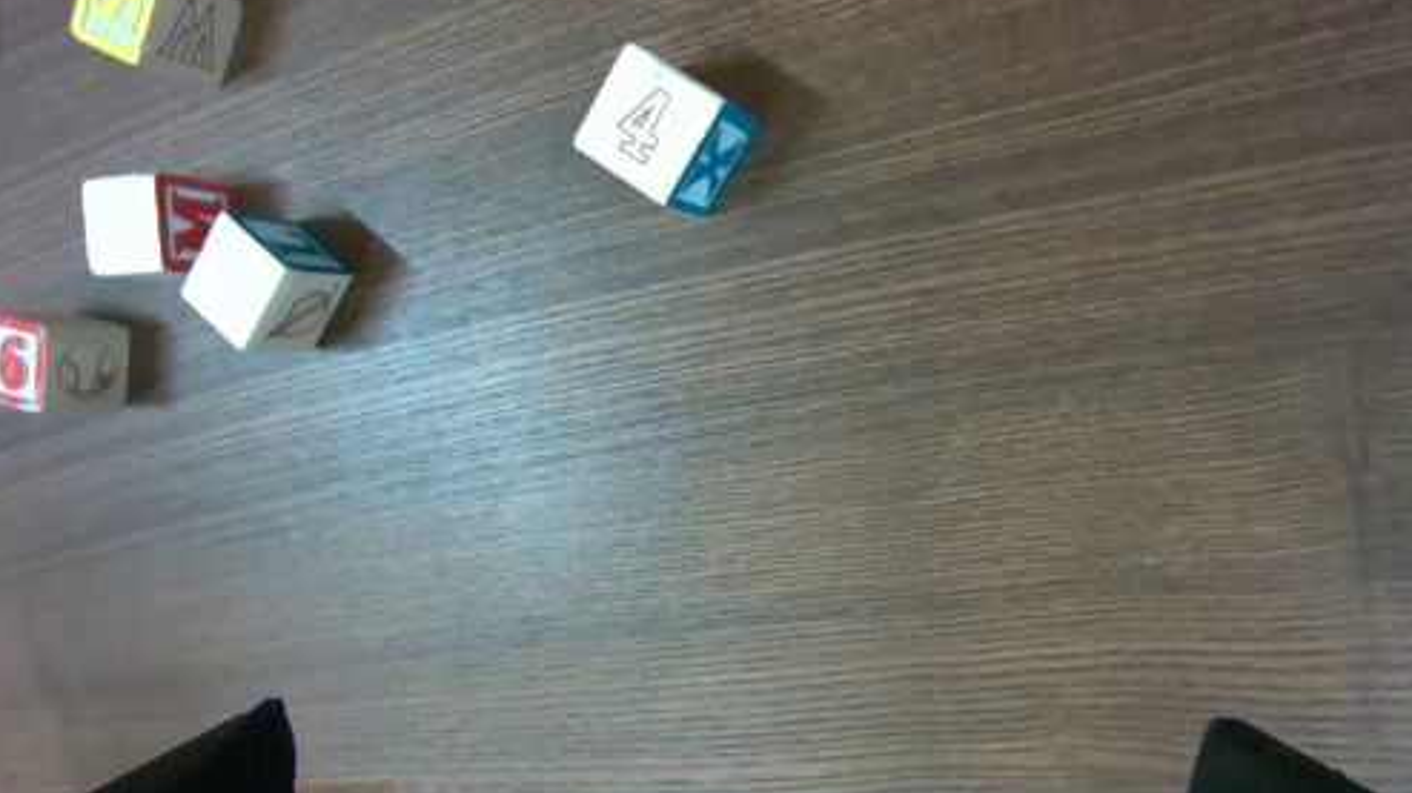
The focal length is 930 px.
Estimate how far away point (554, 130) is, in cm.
27.0
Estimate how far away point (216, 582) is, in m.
0.32
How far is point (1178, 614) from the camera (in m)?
0.23
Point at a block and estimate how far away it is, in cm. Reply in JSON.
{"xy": [665, 133], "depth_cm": 22.9}
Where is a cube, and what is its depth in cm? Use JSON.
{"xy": [52, 356], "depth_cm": 30.0}
